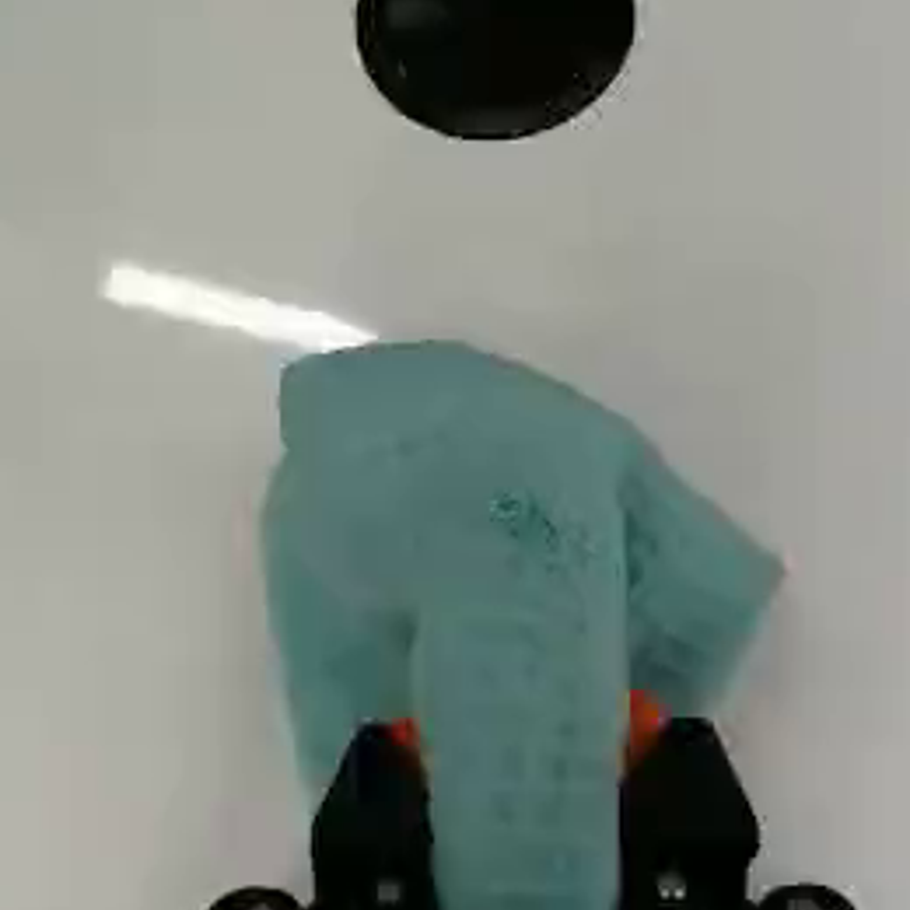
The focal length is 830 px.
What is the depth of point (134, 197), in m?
0.260
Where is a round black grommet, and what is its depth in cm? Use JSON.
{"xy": [491, 22], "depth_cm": 26.6}
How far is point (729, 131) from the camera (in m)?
0.256
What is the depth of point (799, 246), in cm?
24.8
